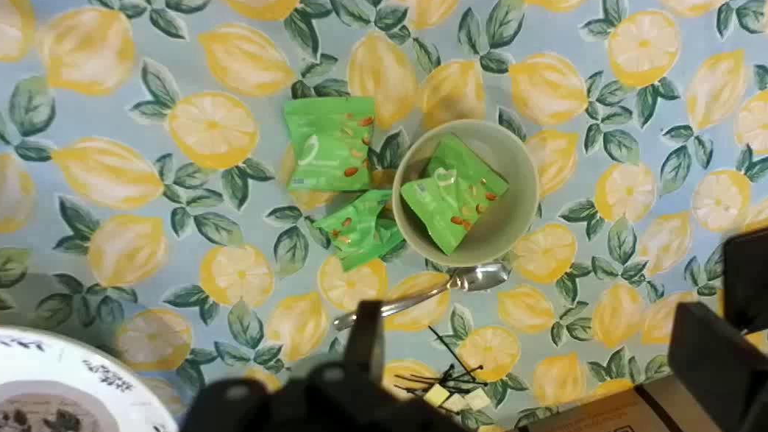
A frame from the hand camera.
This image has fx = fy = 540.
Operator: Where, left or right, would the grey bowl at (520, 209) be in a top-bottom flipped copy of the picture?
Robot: Right
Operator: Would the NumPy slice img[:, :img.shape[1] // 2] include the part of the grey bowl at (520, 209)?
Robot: No
